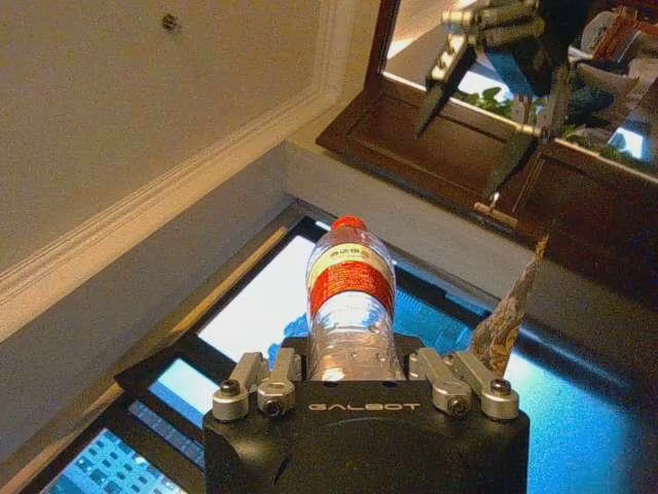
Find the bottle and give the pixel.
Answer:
(350, 293)

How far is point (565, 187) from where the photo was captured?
1.619 meters

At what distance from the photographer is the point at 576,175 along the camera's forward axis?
5.304ft

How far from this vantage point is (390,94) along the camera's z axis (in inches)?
74.26

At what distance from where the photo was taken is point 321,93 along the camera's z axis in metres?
2.063
